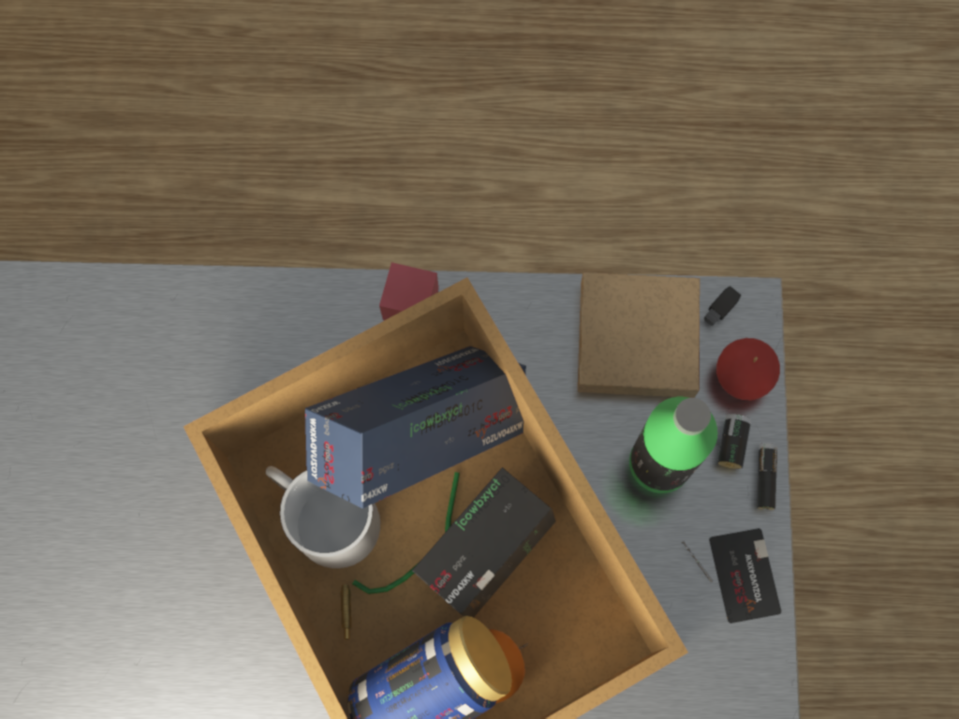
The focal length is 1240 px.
(1) Which is farther from the spot the photo was taken from, the spot at (687, 218) or the card located at (745, 576)? Answer in a sentence.
Solution: The spot at (687, 218) sits farther back.
(2) Which object, the block located at (405, 288) or the spot at (532, 261), has more distance to the camera? Answer in a sentence.
Solution: The spot at (532, 261) is further away.
(3) What's the range from the camera to the bottle located at (672, 444)? Round it. Tell me briefly.
Solution: Close to 1.1 m.
(4) Given 3 m, is the spot at (450, 450) nearer the camera than that?
Solution: Yes
(5) what's the real distance the mug located at (325, 522) to the bottle located at (672, 444)
Round it. Answer in a sentence.
Solution: It comes to 0.4 m.
